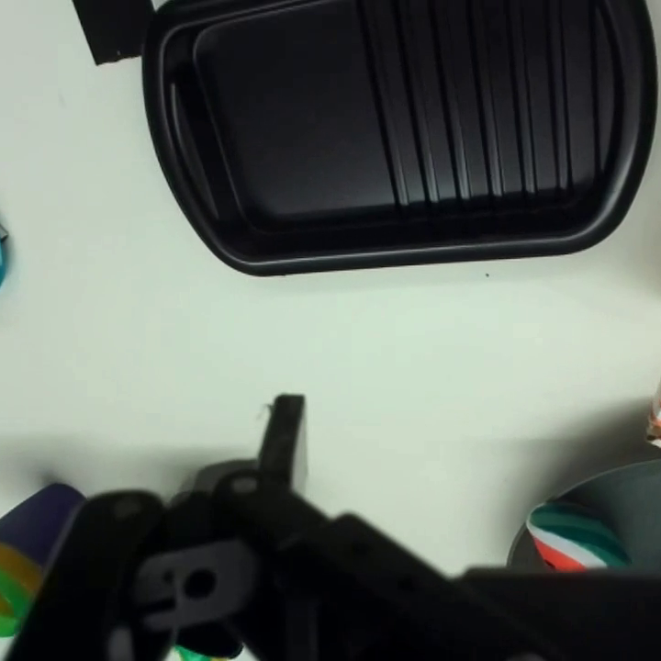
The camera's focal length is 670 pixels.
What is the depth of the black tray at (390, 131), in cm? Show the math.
Real span ≈ 26.3 cm
Edges: (153, 137), (651, 137)
Span in the image = 651 - 153 = 498 px
Depth = focal length · real span / span in the image = 670 · 26.3 / 498 = 35.4 cm
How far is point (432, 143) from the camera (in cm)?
35.7
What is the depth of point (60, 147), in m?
0.435
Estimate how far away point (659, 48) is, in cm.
30.4
